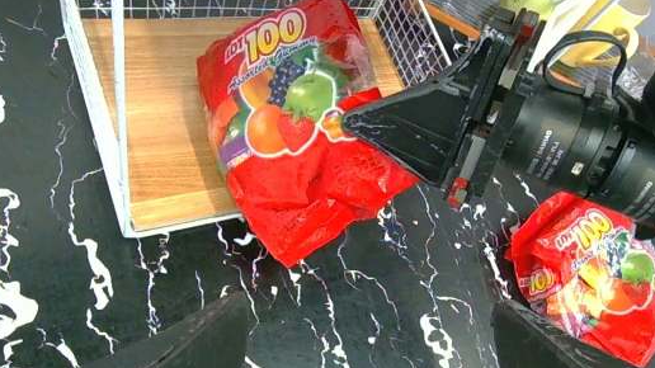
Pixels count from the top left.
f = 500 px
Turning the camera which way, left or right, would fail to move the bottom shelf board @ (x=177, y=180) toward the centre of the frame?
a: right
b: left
a
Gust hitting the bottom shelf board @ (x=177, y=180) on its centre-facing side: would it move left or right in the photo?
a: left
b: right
a
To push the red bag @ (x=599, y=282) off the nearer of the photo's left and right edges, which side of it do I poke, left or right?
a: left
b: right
a
